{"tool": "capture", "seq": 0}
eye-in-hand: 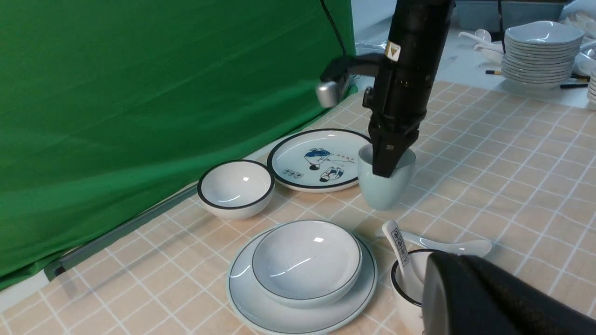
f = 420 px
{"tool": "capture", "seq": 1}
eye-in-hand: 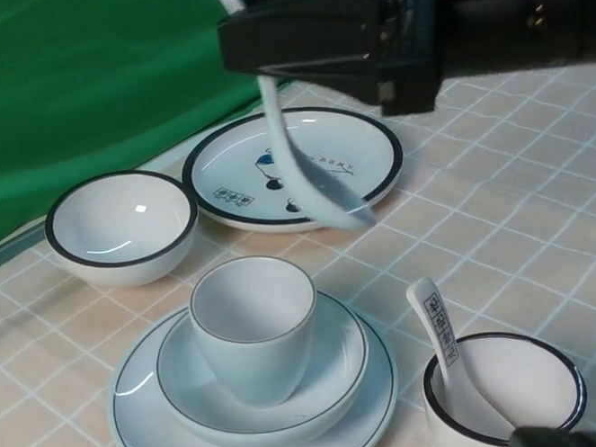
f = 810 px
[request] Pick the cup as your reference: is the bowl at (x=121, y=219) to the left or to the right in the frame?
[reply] left
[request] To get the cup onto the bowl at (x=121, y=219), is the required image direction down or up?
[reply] up
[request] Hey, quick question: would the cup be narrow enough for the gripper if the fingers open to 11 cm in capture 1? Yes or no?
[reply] yes
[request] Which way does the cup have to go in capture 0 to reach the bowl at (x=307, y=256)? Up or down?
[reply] down
